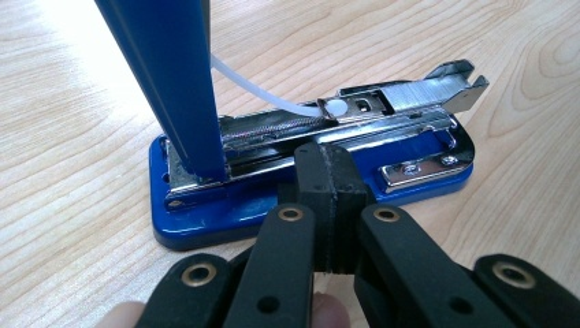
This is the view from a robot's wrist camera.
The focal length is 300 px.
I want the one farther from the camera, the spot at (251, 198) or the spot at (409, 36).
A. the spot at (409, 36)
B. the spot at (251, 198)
A.
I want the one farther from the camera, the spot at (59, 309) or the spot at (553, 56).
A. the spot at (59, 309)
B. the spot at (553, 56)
B.
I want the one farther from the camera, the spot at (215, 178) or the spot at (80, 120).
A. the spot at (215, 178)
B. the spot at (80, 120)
B.
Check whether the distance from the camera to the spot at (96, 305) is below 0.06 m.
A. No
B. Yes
A.
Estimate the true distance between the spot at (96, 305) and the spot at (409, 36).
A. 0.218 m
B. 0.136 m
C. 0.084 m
A.
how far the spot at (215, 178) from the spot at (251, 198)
0.015 m
